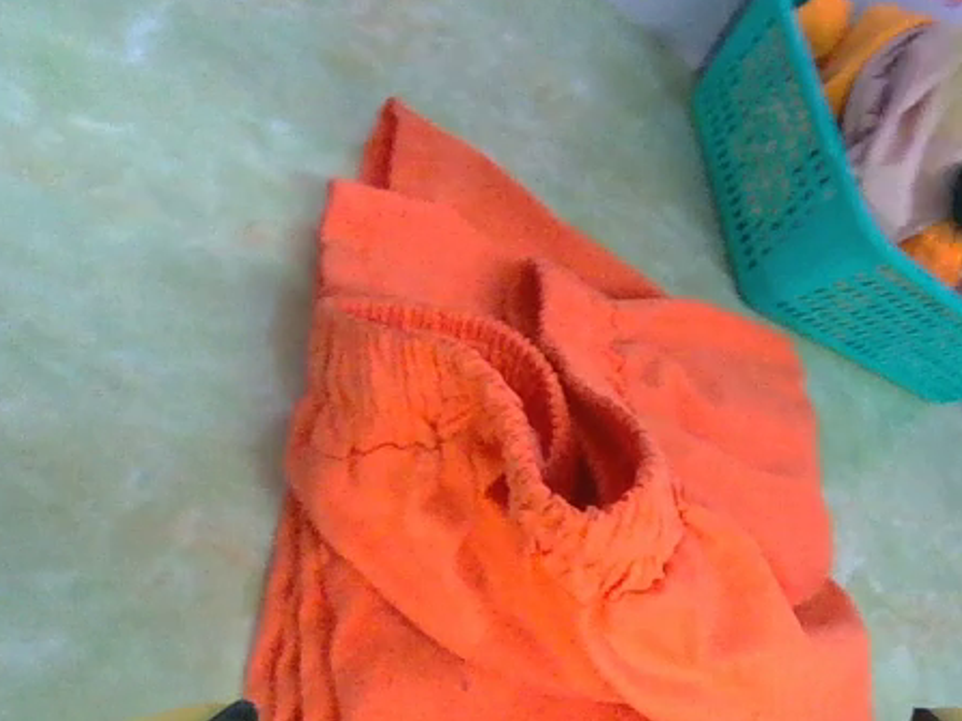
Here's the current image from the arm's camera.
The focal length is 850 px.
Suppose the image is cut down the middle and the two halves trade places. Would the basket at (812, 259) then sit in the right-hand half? no
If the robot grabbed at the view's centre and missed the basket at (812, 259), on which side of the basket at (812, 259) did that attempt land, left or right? left
